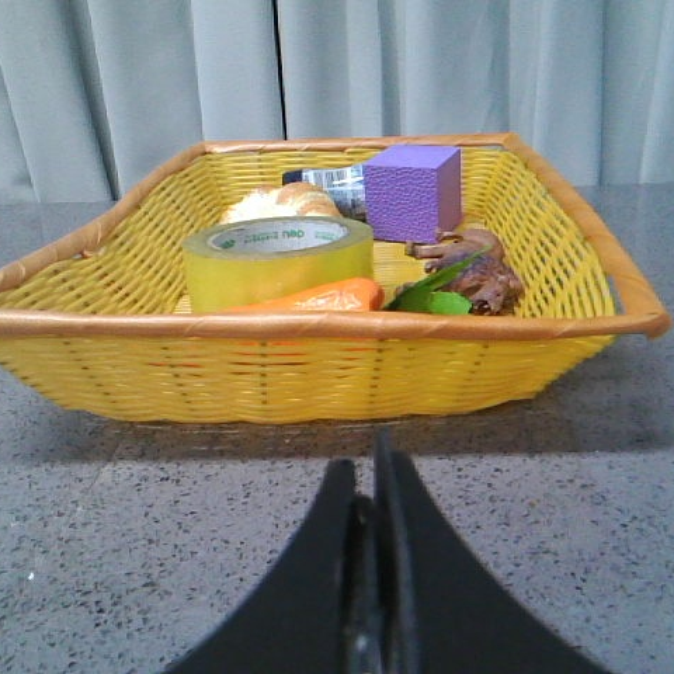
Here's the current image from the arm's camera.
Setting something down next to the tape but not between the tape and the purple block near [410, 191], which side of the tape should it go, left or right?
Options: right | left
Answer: left
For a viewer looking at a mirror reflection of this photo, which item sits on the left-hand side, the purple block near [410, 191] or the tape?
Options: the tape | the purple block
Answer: the purple block
